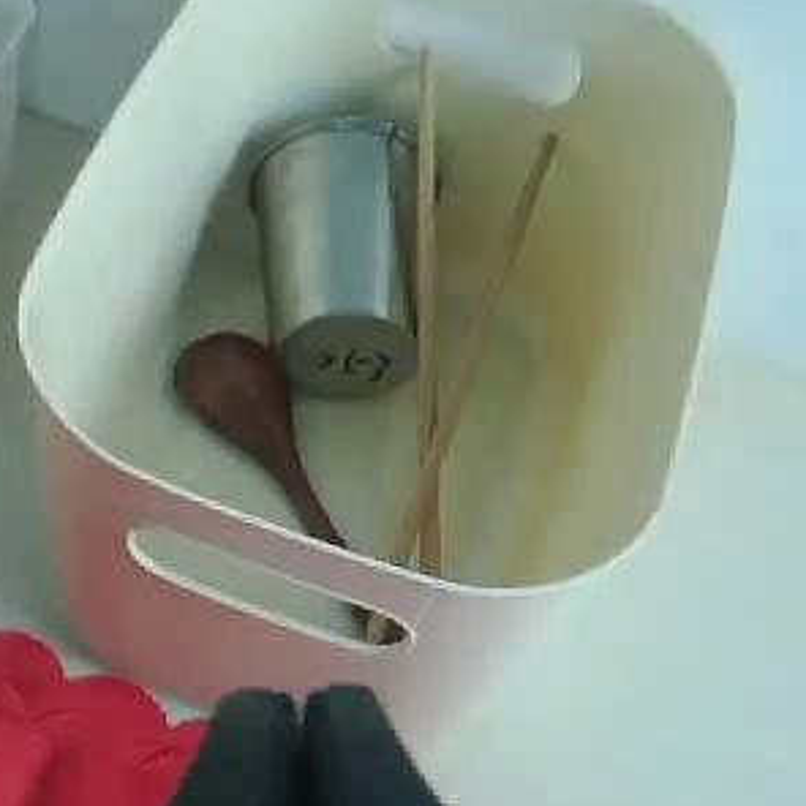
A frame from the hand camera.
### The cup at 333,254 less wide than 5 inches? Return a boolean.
true

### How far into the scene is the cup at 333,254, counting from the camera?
47.9 centimetres

